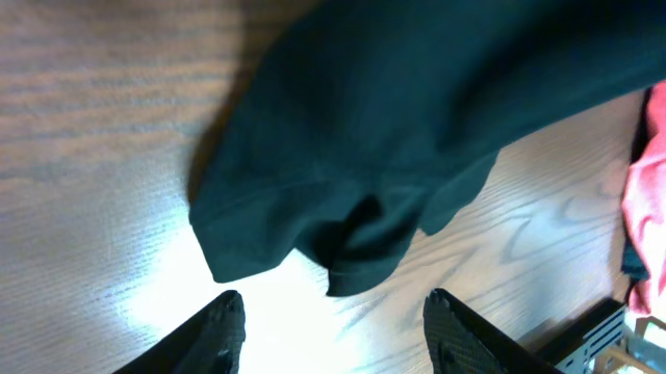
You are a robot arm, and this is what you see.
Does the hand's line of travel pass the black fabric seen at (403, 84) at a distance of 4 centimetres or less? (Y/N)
N.
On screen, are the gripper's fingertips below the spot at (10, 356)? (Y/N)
N.
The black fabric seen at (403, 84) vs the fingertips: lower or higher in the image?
Higher.
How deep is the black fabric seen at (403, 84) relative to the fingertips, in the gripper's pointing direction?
0.171 metres.
